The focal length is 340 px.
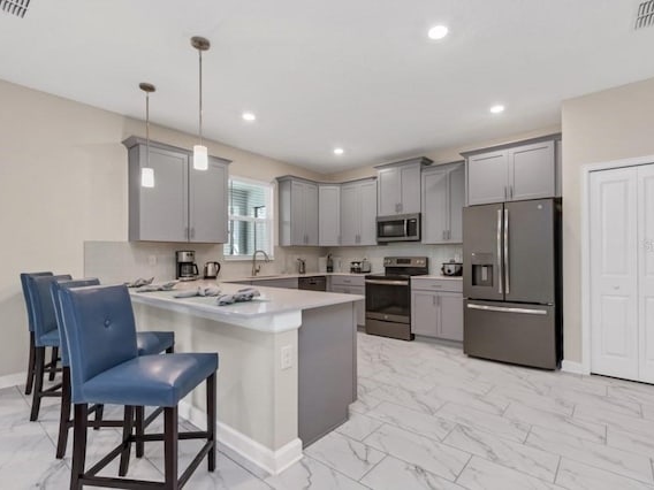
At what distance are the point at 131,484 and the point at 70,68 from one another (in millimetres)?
3164

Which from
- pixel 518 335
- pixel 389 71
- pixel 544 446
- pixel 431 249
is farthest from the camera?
pixel 431 249

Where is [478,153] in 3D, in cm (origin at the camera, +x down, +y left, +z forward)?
(-114, -190, 419)

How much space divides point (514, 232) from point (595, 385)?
1576 mm

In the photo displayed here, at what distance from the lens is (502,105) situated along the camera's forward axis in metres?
3.51

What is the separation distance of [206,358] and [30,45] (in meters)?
2.75

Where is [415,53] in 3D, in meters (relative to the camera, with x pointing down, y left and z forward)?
(-1.49, -0.69, 2.63)

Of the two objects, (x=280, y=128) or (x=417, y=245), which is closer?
(x=280, y=128)

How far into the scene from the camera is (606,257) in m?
3.18

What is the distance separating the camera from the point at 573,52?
2.56m

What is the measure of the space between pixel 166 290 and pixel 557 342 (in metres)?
3.82

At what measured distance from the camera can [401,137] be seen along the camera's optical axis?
4.55 meters

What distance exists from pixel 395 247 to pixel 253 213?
2.33 m

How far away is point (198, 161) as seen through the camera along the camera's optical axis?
257 centimetres

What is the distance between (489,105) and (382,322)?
3.10m

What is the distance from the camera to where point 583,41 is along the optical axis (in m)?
2.43

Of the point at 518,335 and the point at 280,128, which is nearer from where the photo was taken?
the point at 518,335

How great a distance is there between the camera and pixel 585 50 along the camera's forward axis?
253 cm

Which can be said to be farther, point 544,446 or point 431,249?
point 431,249

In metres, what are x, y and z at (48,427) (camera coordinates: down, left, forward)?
(1.24, 1.89, 2.43)

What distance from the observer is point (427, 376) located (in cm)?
331

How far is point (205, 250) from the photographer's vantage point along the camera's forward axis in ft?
15.3

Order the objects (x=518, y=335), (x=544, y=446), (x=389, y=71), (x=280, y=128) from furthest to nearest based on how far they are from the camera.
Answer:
(x=280, y=128)
(x=518, y=335)
(x=389, y=71)
(x=544, y=446)
